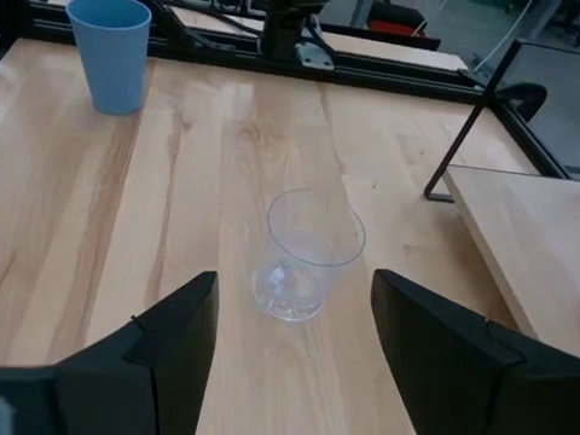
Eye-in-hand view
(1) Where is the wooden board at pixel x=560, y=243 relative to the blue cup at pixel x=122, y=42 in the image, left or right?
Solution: Right.
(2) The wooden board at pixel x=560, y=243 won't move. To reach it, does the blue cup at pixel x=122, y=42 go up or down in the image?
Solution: Down.
